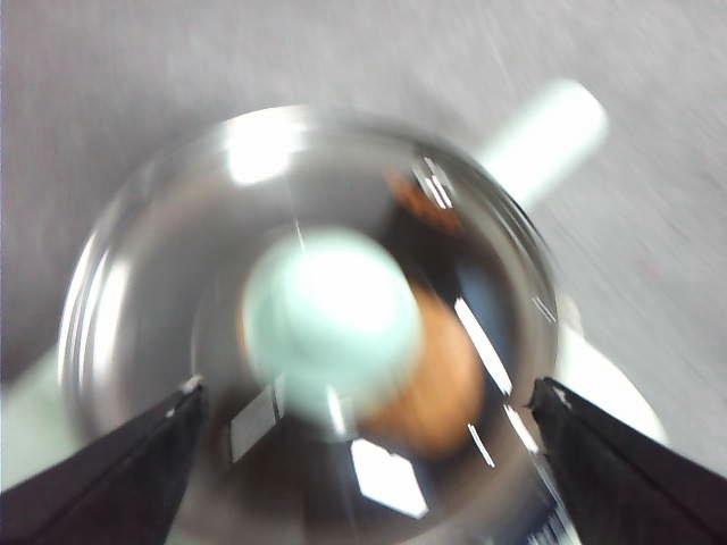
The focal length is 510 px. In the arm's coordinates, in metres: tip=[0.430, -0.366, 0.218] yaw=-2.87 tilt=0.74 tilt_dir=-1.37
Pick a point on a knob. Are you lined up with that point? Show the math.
Knob: pixel (329, 318)
Where the gripper would land if lowered straight down: (367, 416)
Offset right in the image ≈ -0.012 m
Offset up in the image ≈ 0.021 m
Image right, in the arm's axes = (cos(yaw), sin(yaw)) = (cos(-2.87), sin(-2.87)) = (-0.963, -0.268)
Image up, in the arm's axes = (-sin(yaw), cos(yaw)) = (0.268, -0.963)
Move = offset right × image right + offset up × image up = -0.012 × (-0.963, -0.268) + 0.021 × (0.268, -0.963) = (0.017, -0.017) m
New position = tip + move = (0.430, -0.366) + (0.017, -0.017) = (0.447, -0.383) m
Length of the move = √(0.017² + (-0.017)²) = 0.024 m
Lined up (within 0.02 m)? 0.024 ≥ 0.02, so no
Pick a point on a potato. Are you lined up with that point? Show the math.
Potato: pixel (437, 380)
Where the gripper would land if lowered straight down: (367, 416)
Offset right in the image ≈ 0.024 m
Offset up in the image ≈ 0.012 m
Image right, in the arm's axes = (cos(yaw), sin(yaw)) = (cos(-2.87), sin(-2.87)) = (-0.963, -0.268)
Image up, in the arm's axes = (-sin(yaw), cos(yaw)) = (0.268, -0.963)
Move = offset right × image right + offset up × image up = 0.024 × (-0.963, -0.268) + 0.012 × (0.268, -0.963) = (-0.020, -0.018) m
New position = tip + move = (0.430, -0.366) + (-0.020, -0.018) = (0.410, -0.384) m
Length of the move = √((-0.020)² + (-0.018)²) = 0.027 m
Lined up (within 0.02 m)? 0.027 ≥ 0.02, so no
